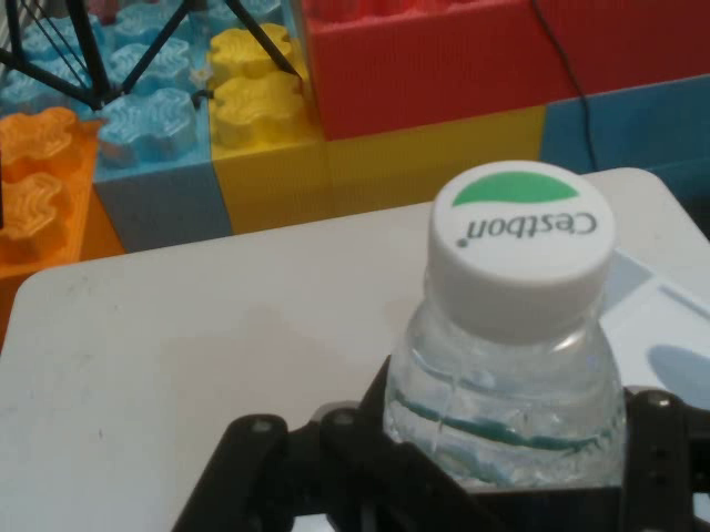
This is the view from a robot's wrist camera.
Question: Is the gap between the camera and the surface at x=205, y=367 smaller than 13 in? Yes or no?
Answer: no

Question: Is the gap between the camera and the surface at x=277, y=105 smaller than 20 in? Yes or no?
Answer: no

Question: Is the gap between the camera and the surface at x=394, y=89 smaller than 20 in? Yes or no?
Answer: no

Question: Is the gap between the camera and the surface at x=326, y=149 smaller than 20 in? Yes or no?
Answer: no

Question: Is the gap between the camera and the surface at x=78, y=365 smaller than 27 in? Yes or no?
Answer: yes

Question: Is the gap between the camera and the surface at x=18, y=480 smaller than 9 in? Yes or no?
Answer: no

